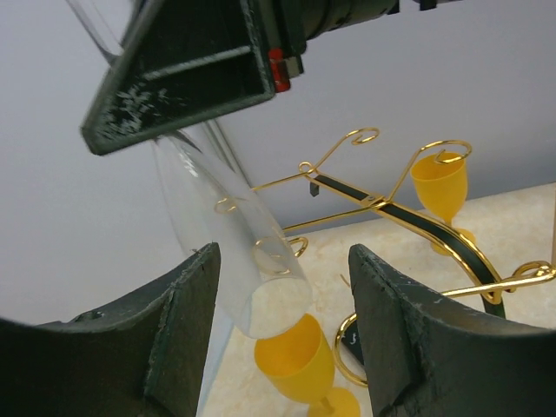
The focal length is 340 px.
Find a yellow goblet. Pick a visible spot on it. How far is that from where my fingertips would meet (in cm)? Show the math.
Where the fingertips would meet: pixel (284, 252), depth ≈ 14.9 cm
Yellow goblet: pixel (440, 182), depth ≈ 51.4 cm
Forward = object depth − fingertip depth = 51.4 − 14.9 = 36.5 cm
Right of the fingertips ≈ 24.0 cm
Down from the fingertips ≈ -5.9 cm
Total distance = √(forward² + right² + down²) = √(36.5² + 24.0² + (-5.9)²) = 44.1 cm
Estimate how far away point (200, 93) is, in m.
0.153
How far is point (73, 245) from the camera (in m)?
0.444
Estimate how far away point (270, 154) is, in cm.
80.4
